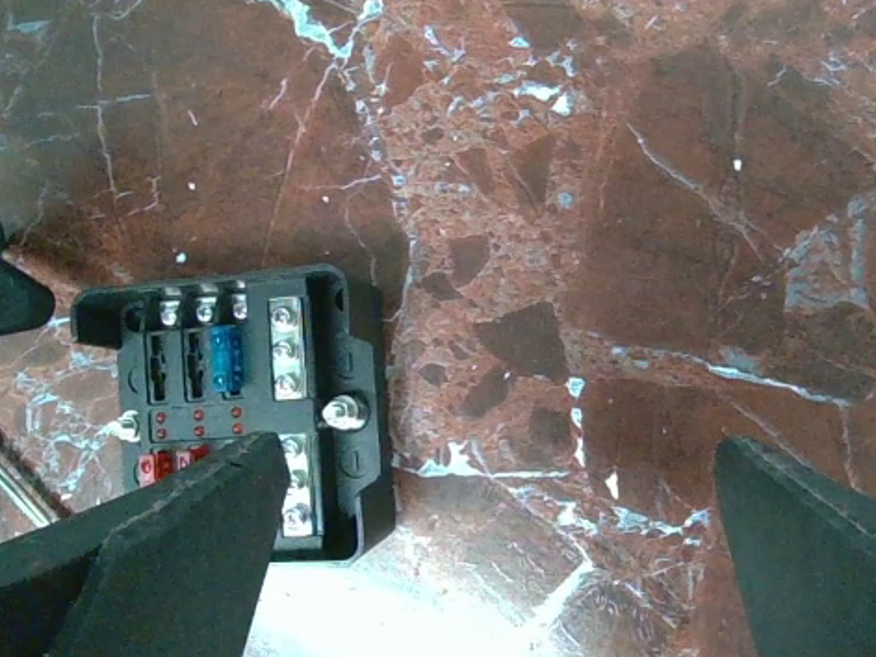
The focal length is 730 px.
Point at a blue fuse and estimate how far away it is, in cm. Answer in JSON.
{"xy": [225, 336], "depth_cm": 21.1}
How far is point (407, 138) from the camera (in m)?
0.236
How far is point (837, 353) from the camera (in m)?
0.214
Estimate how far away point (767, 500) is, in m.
0.111
